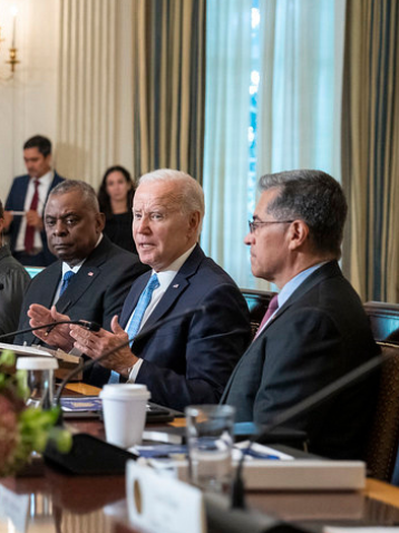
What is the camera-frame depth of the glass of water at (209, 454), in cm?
155.9
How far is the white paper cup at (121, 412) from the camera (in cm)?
202.7
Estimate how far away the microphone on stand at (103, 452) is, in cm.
187.6
